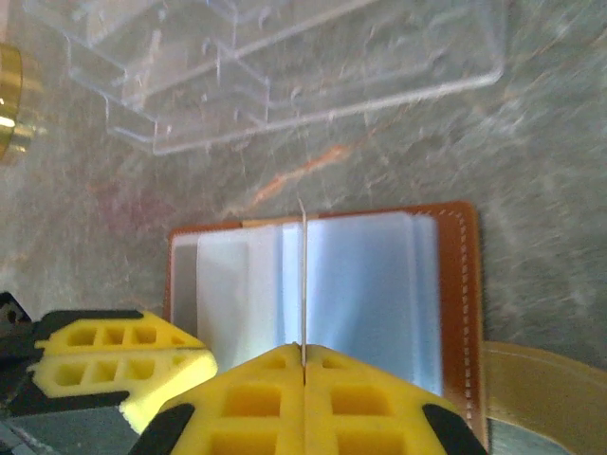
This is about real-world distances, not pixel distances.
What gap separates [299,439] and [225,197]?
0.480 ft

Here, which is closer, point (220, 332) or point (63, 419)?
point (63, 419)

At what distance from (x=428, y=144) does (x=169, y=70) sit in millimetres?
180

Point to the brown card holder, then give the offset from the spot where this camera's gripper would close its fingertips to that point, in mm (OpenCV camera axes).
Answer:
[461,284], offset (46, -17, 19)

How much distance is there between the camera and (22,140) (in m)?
0.415

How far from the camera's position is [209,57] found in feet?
0.678

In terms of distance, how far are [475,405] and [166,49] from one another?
25.1cm

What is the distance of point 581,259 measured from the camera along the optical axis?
0.097 metres

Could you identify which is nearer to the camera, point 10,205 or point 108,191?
point 108,191

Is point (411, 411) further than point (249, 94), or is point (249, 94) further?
point (249, 94)

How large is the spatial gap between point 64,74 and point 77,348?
0.317m

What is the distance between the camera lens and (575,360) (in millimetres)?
95

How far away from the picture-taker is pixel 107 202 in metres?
0.268

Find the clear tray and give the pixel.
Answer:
(285,76)

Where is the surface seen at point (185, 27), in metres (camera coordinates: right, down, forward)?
(-0.074, -0.120, 0.224)

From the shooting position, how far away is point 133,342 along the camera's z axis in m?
0.155

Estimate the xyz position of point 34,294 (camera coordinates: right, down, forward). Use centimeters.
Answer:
(-25.5, 6.5, 34.3)

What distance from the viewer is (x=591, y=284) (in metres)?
0.095

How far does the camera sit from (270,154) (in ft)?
0.561
